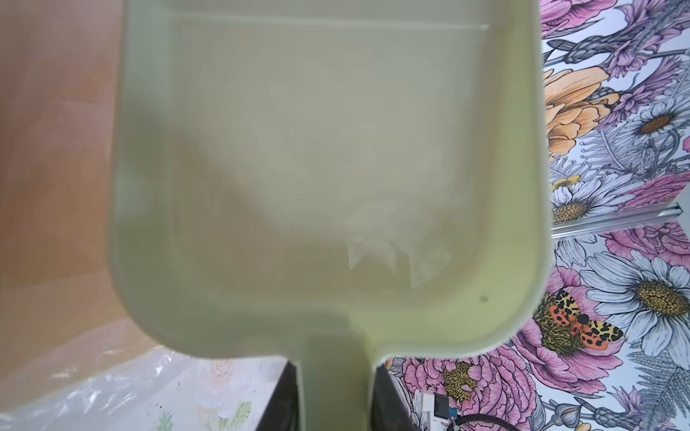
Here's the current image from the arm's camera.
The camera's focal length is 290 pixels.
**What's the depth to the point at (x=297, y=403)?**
Estimated at 8.2 centimeters.

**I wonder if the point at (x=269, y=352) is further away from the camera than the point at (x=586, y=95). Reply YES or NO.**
NO.

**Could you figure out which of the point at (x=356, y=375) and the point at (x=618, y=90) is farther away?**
I think the point at (x=618, y=90).

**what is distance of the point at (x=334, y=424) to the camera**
The depth is 7.4 centimeters.

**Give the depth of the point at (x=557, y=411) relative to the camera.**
79.2 centimeters, roughly.

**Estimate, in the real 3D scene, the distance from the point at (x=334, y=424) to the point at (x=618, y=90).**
~65.8 centimeters

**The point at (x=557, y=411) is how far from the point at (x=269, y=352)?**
The distance is about 102.7 centimeters.

